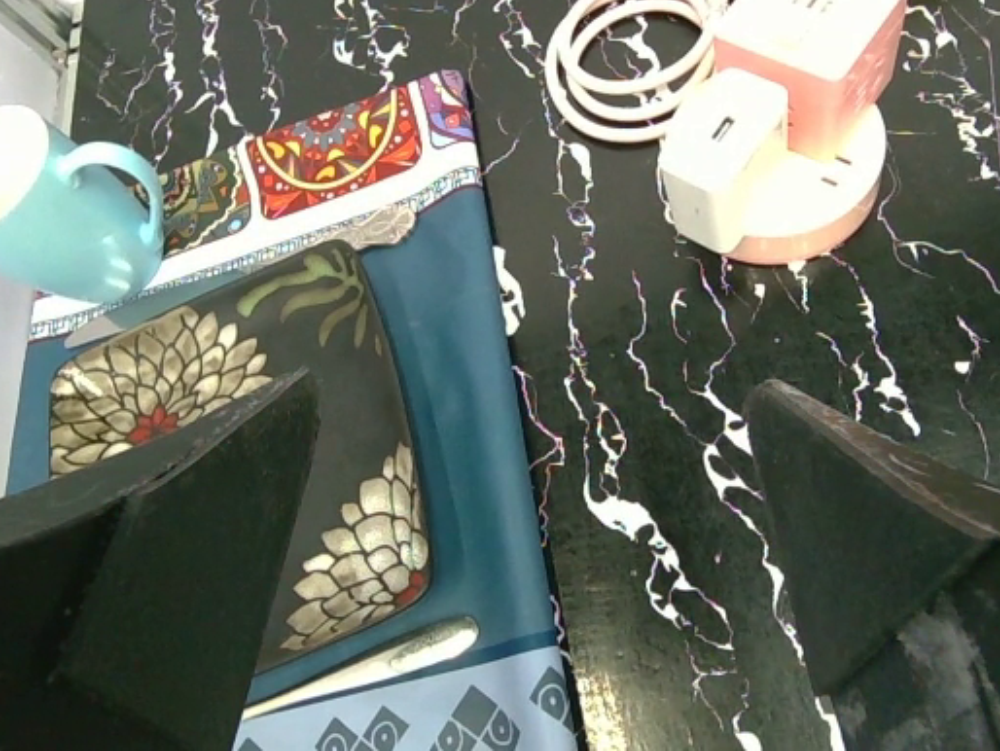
Pushing the pink cube socket at x=814, y=26 rightward: does that bring it nearer the image centre?
No
Suppose this photo were printed on window glass so it reads correctly from indoors. Seen from indoors, is the turquoise mug at x=26, y=201 to the left or right of the pink cube socket at x=814, y=26?
Left
